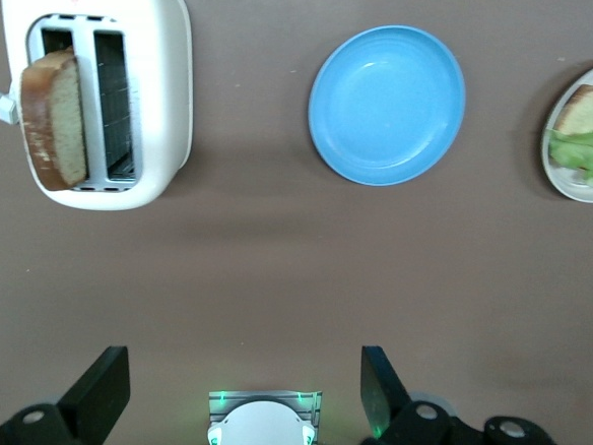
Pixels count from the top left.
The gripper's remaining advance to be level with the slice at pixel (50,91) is 5.1 inches.
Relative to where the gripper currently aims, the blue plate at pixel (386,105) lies 6.3 inches right and 6.4 inches up.
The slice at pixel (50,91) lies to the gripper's left.
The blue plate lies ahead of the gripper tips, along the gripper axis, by 14.3 inches.
